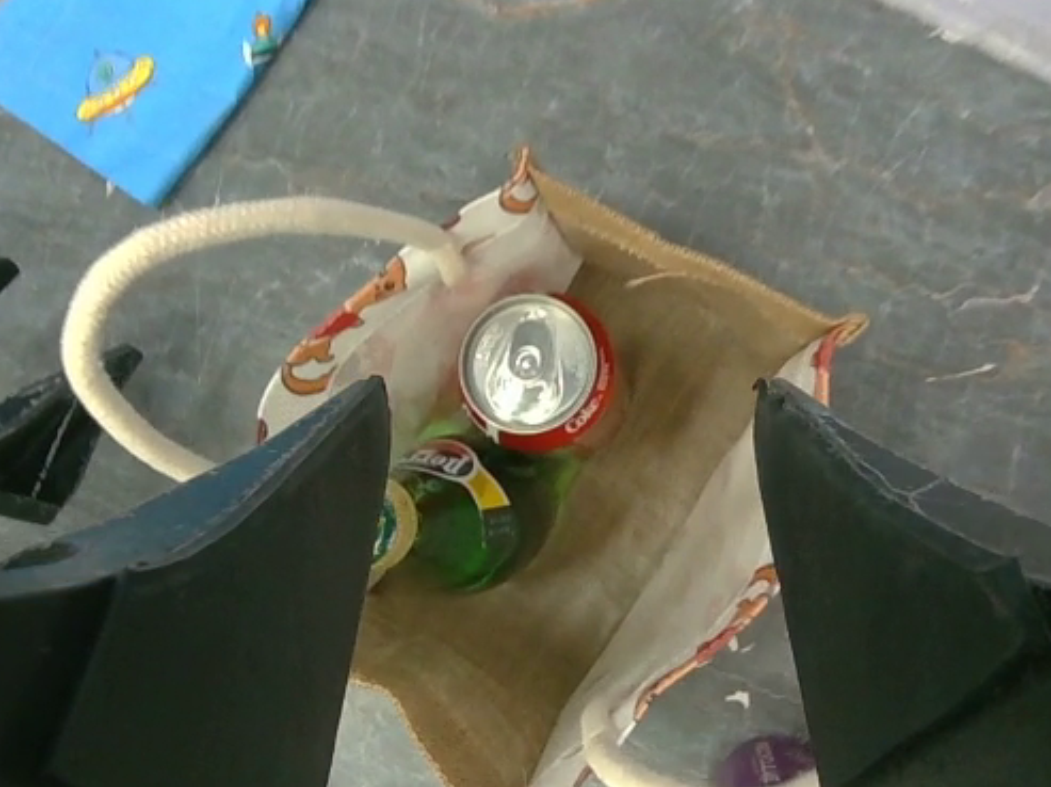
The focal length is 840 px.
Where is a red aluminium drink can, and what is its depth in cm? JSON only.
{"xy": [540, 367], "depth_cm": 31.8}
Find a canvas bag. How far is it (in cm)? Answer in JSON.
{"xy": [525, 677], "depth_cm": 40.2}
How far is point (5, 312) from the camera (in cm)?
48.3
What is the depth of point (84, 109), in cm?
49.8
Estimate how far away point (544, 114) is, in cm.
46.4
